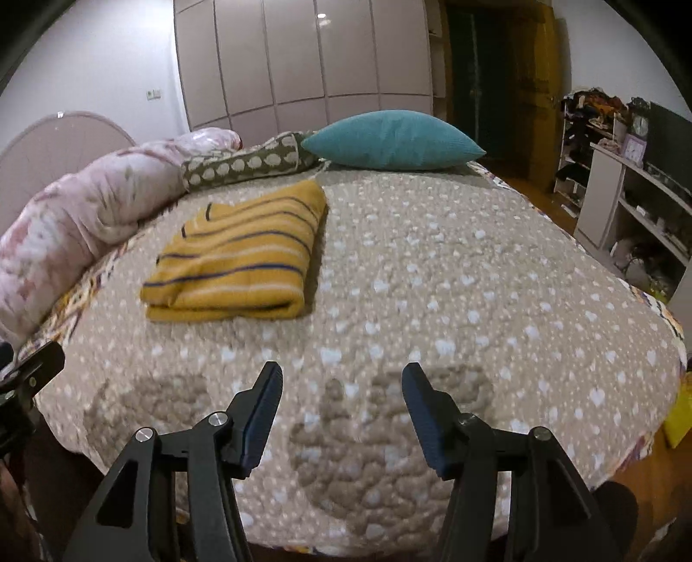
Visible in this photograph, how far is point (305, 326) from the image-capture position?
0.245 meters

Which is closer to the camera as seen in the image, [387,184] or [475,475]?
[475,475]

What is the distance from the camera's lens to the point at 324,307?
26.1cm

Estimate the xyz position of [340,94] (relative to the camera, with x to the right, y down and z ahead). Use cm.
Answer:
(-0.7, -160.5, 163.9)

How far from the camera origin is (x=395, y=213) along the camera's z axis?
41.0 centimetres

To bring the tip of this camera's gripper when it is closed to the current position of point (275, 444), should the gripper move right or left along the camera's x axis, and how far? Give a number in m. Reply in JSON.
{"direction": "left", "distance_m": 0.049}

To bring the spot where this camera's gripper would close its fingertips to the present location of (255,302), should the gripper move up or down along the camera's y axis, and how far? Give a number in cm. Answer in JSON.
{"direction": "up", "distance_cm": 3.3}

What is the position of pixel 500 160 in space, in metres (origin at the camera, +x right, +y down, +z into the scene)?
(1.928, -1.671, 2.476)

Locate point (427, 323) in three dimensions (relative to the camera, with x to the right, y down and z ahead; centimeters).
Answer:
(8.0, 2.4, 23.6)

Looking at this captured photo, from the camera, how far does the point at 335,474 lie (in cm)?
15.1

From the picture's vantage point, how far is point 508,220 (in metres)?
0.366

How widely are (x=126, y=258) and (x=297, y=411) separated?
51.7 centimetres

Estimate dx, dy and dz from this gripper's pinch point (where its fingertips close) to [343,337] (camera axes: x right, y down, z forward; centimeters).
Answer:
(0.0, -0.2, 10.2)

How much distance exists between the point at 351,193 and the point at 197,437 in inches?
19.70

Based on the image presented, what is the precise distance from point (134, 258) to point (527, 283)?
2.177ft

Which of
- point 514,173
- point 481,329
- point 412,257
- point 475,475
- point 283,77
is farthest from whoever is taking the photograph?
point 514,173

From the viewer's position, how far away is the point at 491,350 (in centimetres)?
20.2

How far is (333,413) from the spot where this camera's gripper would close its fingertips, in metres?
0.072

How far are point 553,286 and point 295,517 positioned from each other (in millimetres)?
350

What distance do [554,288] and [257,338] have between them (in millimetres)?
341

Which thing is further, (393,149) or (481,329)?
(393,149)

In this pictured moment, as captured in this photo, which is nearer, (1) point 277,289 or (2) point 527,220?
(1) point 277,289

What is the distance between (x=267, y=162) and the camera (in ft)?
1.977

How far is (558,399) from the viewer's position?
0.155 metres

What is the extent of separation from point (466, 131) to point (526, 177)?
2.921 feet

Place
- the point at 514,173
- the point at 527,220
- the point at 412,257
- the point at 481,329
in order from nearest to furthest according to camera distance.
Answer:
the point at 481,329, the point at 412,257, the point at 527,220, the point at 514,173

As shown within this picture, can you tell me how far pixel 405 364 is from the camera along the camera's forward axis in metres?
0.206
